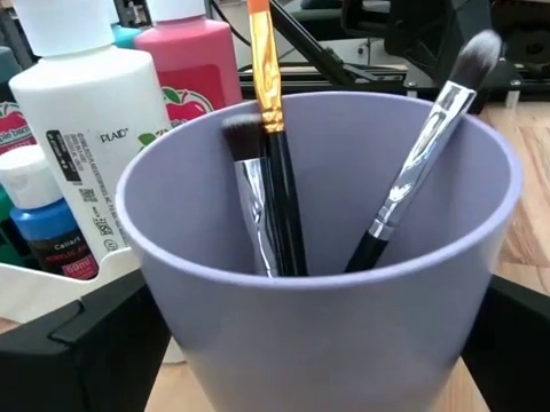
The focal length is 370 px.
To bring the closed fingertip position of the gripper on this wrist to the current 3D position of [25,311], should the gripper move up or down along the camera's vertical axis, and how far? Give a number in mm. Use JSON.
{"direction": "down", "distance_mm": 39}

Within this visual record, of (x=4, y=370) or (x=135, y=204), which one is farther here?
(x=135, y=204)

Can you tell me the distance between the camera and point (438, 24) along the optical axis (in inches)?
6.01

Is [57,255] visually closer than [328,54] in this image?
Yes

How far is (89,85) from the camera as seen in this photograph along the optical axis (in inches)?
4.83

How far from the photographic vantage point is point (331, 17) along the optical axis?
2.433 ft

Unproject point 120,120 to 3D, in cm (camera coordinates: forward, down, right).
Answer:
(13.1, -3.0, -5.4)

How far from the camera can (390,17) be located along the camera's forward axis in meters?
0.168

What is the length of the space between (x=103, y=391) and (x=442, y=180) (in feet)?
0.295

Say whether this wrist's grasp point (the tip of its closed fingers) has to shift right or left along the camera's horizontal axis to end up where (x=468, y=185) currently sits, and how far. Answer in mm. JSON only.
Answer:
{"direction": "right", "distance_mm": 34}

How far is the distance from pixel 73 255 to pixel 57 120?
82mm

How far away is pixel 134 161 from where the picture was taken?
8.5 cm

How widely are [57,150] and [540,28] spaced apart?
0.213 m

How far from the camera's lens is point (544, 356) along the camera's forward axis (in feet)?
0.225

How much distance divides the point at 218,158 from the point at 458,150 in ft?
0.210

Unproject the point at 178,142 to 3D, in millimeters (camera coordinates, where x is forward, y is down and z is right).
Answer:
(99, -17, -25)

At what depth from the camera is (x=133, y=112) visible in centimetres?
13.4

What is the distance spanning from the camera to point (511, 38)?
17.8 cm

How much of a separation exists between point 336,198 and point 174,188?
0.052 m

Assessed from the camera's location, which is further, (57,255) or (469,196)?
(57,255)

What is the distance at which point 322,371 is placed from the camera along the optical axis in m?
0.061

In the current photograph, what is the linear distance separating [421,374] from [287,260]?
0.148 ft

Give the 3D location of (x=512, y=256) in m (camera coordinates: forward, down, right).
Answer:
(0.222, 0.031, 0.142)

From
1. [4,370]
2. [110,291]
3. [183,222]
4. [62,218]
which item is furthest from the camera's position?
[62,218]

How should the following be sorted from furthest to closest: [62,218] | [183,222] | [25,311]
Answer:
[25,311]
[62,218]
[183,222]

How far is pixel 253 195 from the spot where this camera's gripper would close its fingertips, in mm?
28

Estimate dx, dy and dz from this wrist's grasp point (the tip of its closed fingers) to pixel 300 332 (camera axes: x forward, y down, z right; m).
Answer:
(-0.054, -0.001, -0.007)
